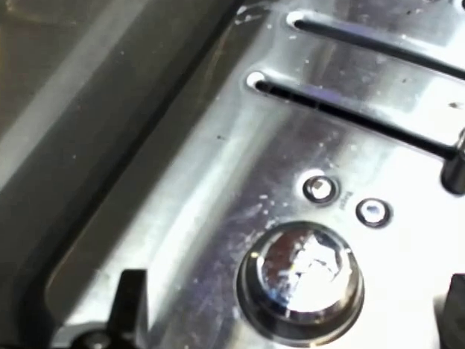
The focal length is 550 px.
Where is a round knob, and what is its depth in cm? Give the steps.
Location: (300, 276)
Edges: (277, 227), (323, 342)
Apparent size = √((323 − 277)² + (342 − 227)²) = 124 px
Real size ≈ 3.9 cm
Depth = focal length × real size / apparent size = 550 × 3.9 / 124 = 17.3 cm
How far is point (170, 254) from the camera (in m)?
0.190
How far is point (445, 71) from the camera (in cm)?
20.6
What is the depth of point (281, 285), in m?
0.171
